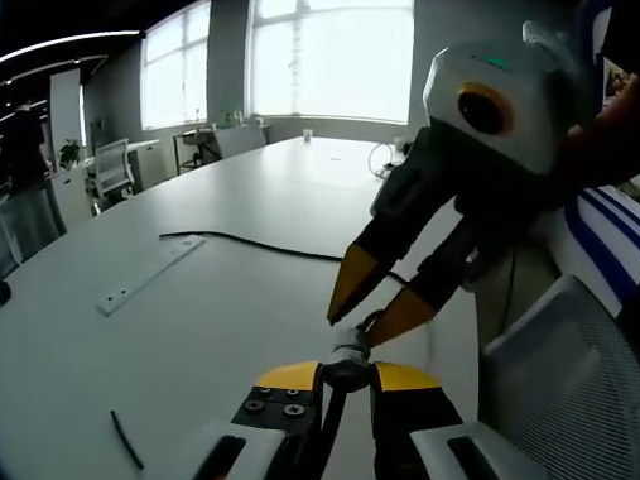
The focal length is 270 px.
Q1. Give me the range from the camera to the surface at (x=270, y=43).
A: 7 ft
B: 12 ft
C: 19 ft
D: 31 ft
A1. A

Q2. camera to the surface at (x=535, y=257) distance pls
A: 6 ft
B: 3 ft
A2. A

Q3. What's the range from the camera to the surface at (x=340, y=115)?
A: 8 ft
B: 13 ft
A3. A

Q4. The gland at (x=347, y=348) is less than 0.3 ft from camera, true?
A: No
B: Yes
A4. A

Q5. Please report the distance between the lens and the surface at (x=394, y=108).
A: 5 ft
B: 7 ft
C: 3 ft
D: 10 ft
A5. B

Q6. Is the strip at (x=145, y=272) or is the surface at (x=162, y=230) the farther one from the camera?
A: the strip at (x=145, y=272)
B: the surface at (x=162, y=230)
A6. B

